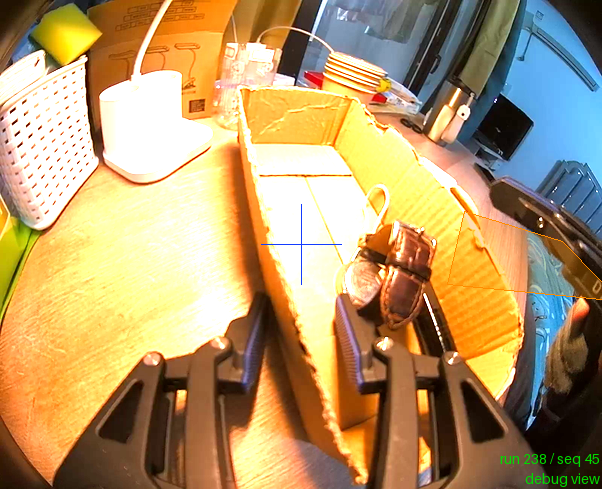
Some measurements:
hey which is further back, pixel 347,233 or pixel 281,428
pixel 347,233
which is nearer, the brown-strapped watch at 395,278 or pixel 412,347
the brown-strapped watch at 395,278
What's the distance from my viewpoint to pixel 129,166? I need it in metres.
0.151 m
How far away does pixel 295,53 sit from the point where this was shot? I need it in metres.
0.436 m
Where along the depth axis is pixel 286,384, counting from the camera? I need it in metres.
0.107 m
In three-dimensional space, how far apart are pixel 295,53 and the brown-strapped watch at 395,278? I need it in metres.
0.607 m
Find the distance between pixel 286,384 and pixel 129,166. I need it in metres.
0.204 m
